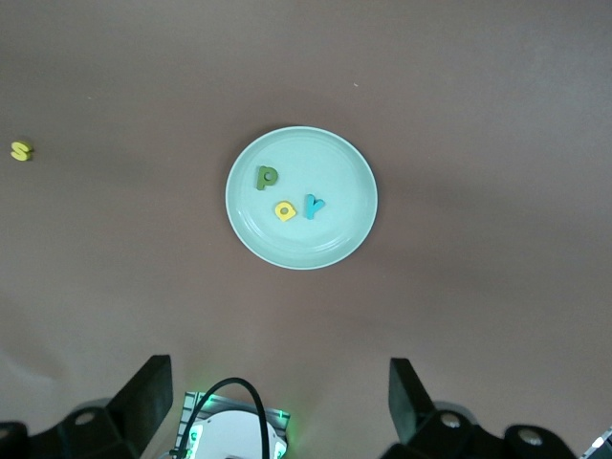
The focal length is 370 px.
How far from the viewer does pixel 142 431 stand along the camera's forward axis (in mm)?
122

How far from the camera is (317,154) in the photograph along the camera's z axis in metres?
0.476

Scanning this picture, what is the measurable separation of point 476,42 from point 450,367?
0.495 meters

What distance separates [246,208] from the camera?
1.664 feet

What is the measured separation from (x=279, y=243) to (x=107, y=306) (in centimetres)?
30.8

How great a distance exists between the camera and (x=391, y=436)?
2.298 feet

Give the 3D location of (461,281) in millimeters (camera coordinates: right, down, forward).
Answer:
(230, 76, 555)

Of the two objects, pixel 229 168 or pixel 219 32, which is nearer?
pixel 219 32

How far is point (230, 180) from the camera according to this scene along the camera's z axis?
1.561ft

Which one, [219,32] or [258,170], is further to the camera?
[258,170]

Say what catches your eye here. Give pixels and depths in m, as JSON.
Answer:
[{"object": "round pale mint-green shallow plate", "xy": [301, 197], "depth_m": 0.502}]

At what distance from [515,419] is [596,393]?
140mm

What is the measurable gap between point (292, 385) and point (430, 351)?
247 mm

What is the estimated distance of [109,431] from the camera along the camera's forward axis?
4.02 inches

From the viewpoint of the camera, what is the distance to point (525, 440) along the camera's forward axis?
94mm

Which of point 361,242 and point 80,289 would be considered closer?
point 361,242

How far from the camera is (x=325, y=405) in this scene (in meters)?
0.672

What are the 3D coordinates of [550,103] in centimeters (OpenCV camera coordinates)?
(29.6, -15.6, 44.8)
